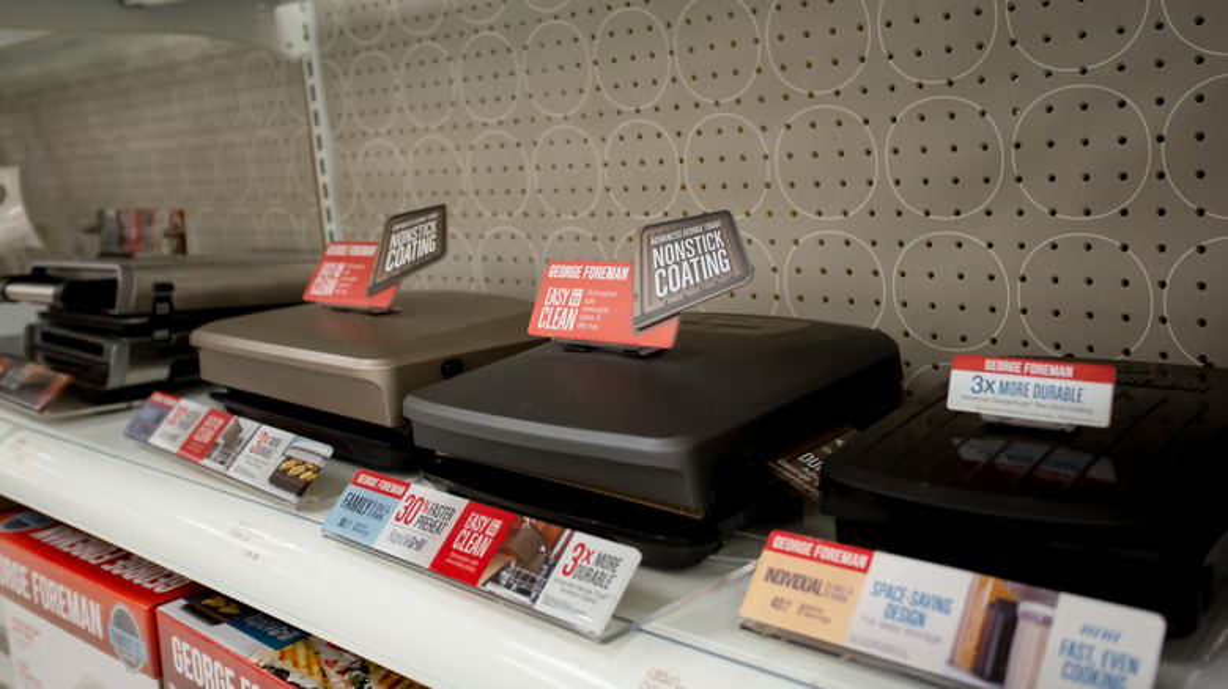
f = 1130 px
[INFO] line length the surface at 1137,167 to the white sign on box located at 1033,390 (metres): 0.279
[INFO] depth separation the surface at 1142,73 to the surface at 839,110 (metres): 0.162
[INFO] farther item, the surface at 1137,167 vs the small display card located at 488,549: surface at 1137,167
[INFO] estimated 3D distance, the surface at 866,269 to the small display card located at 488,549 (metres): 0.471
[INFO] farther item, the white sign on box located at 1033,390 vs the surface at 866,269: surface at 866,269
[INFO] range the surface at 839,110 to the surface at 1142,73 (metres): 0.254
